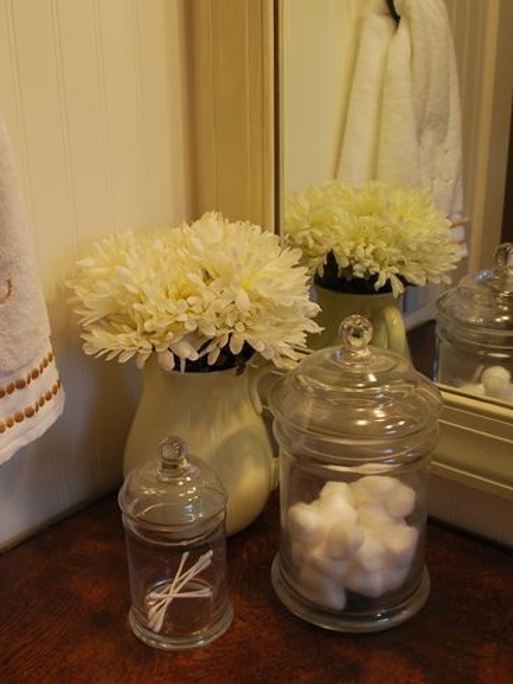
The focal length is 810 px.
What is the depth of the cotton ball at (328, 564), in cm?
76.7
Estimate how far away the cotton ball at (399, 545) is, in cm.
77.1
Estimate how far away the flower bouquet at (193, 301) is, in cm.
80.9
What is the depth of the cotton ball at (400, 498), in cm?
77.2
